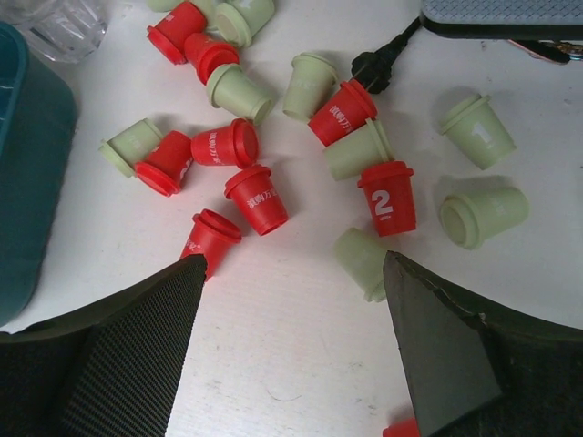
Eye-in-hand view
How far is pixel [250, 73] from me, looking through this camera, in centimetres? ~29.0 cm
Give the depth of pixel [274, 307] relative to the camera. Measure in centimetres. ~24.2 cm
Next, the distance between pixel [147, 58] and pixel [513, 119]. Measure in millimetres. ~299 mm
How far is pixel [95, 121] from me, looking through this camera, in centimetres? ~30.9 cm
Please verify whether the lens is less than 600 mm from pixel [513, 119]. yep
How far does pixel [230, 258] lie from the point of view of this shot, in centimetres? ~25.6 cm
